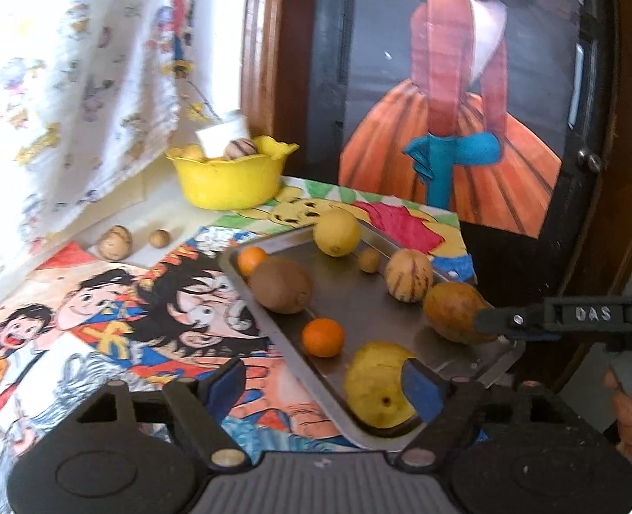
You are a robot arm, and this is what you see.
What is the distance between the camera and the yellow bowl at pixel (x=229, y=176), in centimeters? 45.7 cm
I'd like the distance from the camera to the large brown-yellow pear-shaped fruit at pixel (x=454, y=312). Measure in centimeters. 24.9 cm
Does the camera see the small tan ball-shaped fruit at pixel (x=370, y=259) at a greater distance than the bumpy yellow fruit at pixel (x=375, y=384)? Yes
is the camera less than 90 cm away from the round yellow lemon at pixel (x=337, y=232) Yes
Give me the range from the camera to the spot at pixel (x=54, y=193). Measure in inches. 11.9 in
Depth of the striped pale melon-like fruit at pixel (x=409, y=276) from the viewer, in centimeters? 30.1 cm
